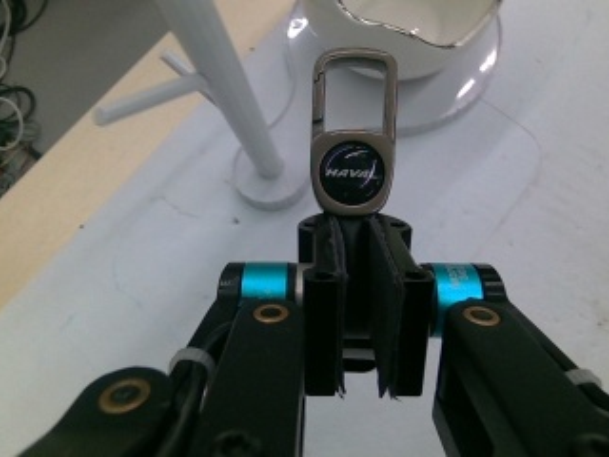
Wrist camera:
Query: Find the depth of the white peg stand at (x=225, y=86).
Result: I'd say 0.19 m.
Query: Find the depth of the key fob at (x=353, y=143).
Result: I'd say 0.08 m.
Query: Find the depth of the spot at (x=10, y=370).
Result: I'd say 0.30 m.
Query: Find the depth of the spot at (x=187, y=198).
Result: I'd say 0.32 m.
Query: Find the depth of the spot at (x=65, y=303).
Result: I'd say 0.31 m.
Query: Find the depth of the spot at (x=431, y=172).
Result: I'd say 0.30 m.
